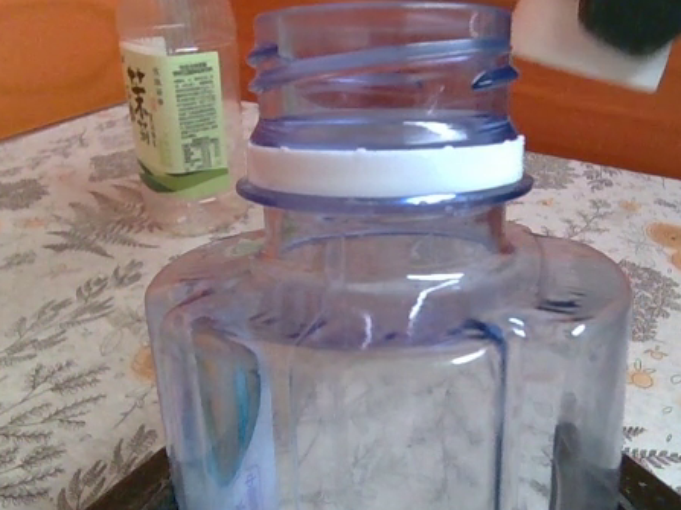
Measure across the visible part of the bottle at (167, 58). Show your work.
Real size ~ 6.7 cm
Edges: (121, 62), (237, 54)
Size in the image = sqrt((237 - 121)**2 + (62 - 54)**2) = 116 px
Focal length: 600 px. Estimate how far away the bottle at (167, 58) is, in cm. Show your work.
Distance = focal length * real size / size in the image = 600 * 6.7 / 116 = 34.7 cm
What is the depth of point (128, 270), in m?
0.352
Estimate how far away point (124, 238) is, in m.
0.384
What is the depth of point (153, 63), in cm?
33.6
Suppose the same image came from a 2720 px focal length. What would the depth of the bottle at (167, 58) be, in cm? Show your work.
Distance = focal length * real size / size in the image = 2720 * 6.7 / 116 = 157.1 cm
